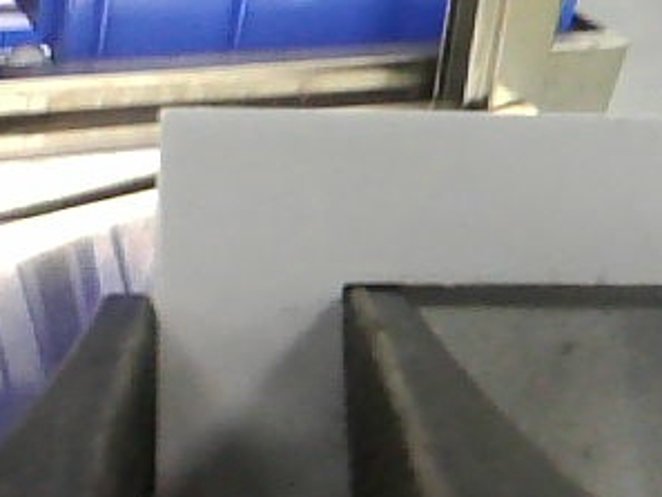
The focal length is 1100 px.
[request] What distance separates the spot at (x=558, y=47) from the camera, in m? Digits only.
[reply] 0.859
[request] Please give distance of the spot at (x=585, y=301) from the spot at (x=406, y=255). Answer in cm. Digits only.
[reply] 2.4
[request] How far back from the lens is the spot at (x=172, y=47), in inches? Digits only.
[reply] 28.8
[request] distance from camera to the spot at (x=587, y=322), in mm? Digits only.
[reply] 146
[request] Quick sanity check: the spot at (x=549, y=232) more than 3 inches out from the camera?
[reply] Yes.
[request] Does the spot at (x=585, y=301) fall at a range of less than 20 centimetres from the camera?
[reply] Yes.
